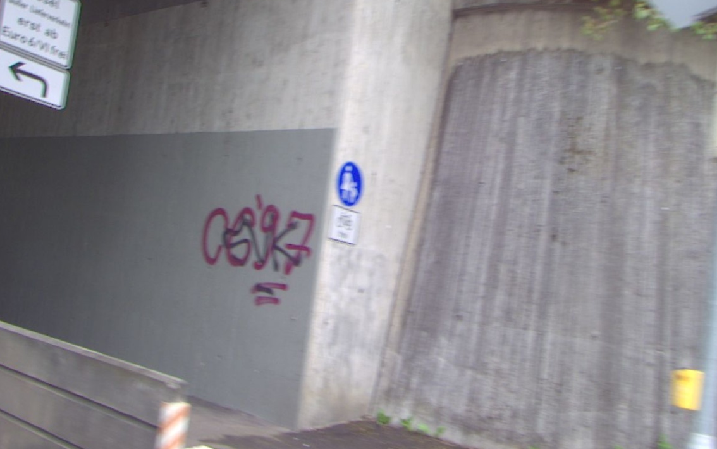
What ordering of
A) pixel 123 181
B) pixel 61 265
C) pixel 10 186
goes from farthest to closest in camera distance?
pixel 10 186
pixel 61 265
pixel 123 181

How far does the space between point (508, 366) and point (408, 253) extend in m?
1.56

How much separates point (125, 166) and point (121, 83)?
3.33 ft

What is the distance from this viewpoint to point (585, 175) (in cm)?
607

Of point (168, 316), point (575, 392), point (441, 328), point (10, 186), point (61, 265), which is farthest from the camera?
point (10, 186)

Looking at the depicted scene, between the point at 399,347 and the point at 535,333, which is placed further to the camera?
the point at 399,347

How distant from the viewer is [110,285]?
7.27 m

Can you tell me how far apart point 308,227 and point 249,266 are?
790 mm

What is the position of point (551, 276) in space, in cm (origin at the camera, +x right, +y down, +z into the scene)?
(184, 48, 586)

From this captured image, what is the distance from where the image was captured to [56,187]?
27.1 feet

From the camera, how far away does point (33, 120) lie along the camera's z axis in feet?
28.8

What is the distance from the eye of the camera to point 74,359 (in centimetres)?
743

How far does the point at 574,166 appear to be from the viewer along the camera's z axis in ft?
20.0

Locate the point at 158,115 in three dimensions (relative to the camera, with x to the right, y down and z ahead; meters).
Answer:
(-2.22, -1.15, 7.20)

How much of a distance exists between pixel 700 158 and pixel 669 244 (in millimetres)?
973

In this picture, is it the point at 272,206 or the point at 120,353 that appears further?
the point at 120,353

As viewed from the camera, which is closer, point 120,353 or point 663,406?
point 663,406

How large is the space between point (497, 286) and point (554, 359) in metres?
0.85

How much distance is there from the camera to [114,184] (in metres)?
7.53

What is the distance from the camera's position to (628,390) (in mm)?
5579

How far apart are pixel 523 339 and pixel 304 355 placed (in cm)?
206

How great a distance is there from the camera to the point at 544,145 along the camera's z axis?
6.26 metres

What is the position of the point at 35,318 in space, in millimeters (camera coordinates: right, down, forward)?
(-4135, 1167, 8117)
